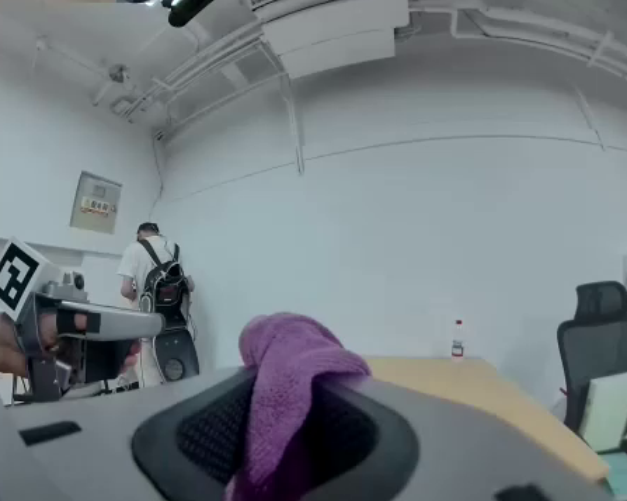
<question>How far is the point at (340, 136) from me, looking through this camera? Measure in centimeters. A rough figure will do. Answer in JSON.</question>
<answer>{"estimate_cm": 157}</answer>
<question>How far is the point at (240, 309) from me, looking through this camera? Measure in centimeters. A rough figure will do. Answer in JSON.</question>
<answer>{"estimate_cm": 159}</answer>
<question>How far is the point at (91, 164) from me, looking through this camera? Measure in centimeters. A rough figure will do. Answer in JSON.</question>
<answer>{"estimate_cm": 138}</answer>
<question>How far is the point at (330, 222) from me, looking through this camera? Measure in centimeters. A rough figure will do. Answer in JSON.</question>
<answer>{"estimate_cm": 149}</answer>
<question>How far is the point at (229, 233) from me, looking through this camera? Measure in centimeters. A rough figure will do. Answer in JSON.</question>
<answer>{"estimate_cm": 175}</answer>
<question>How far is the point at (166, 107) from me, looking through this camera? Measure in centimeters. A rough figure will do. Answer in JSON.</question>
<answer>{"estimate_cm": 180}</answer>
